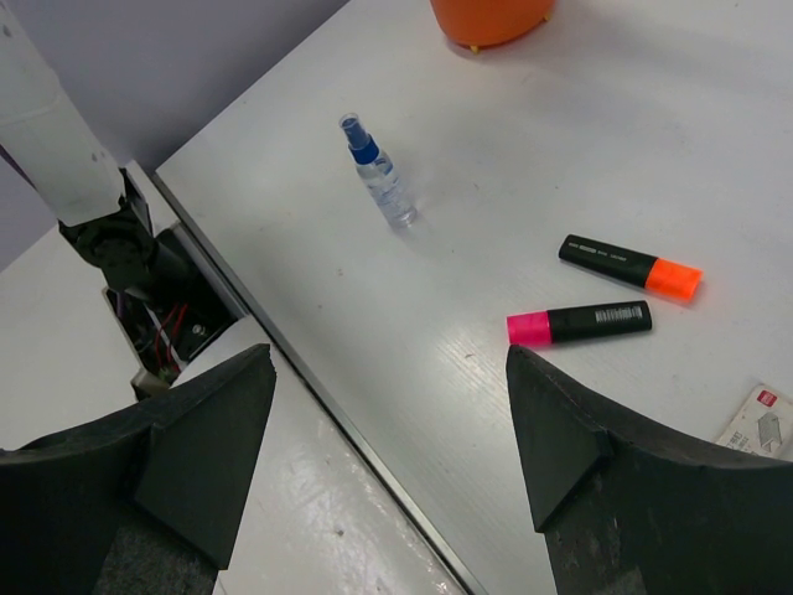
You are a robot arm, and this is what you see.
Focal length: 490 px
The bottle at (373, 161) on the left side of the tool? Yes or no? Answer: Yes
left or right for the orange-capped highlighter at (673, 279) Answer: Right
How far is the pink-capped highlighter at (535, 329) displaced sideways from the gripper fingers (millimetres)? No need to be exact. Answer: Right 103mm
